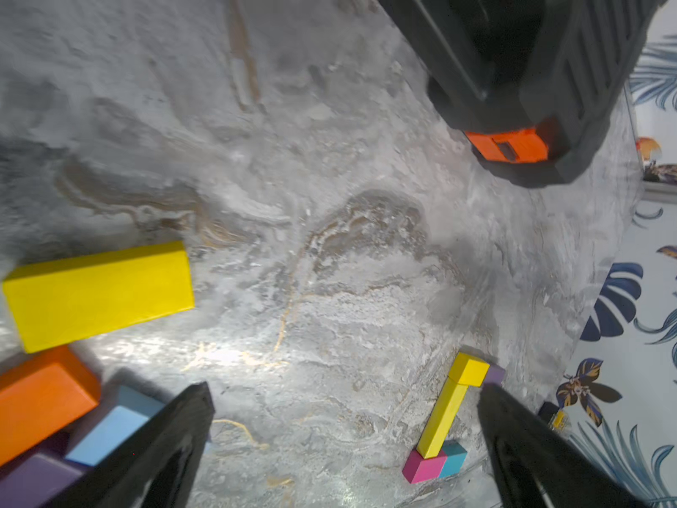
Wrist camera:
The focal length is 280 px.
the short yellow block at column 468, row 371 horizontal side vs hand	right
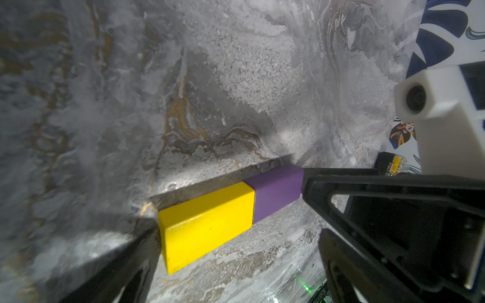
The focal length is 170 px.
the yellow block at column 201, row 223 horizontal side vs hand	left
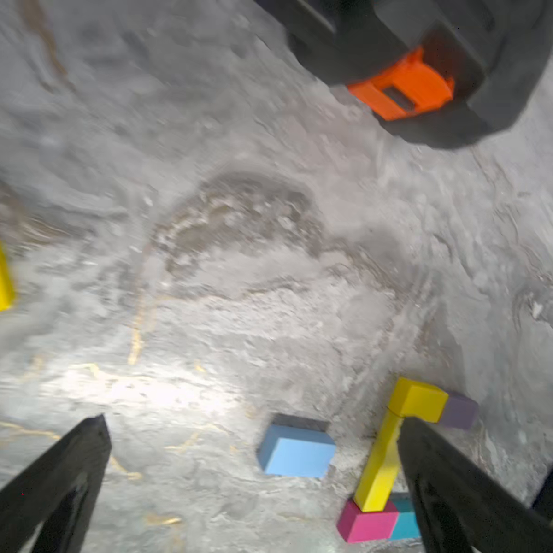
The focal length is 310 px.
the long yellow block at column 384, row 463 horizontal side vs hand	right
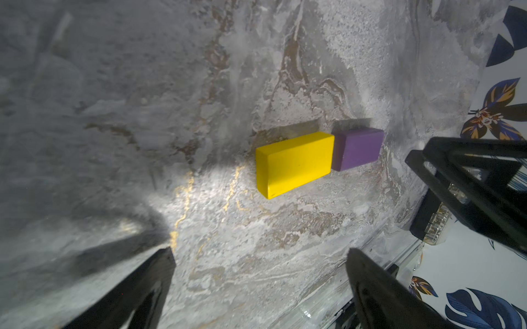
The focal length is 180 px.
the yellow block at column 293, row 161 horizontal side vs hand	right
